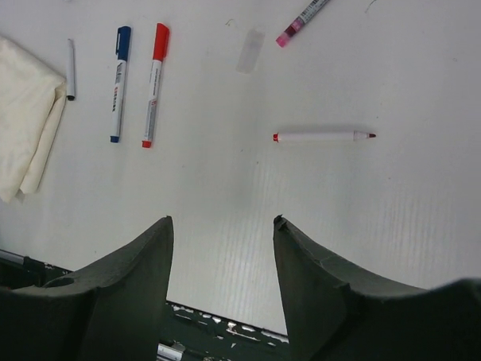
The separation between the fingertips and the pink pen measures 230 mm.
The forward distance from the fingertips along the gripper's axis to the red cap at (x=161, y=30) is 272 mm.
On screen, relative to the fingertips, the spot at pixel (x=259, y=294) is lower.
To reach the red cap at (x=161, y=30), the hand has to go left.
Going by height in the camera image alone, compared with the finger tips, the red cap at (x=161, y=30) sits higher.
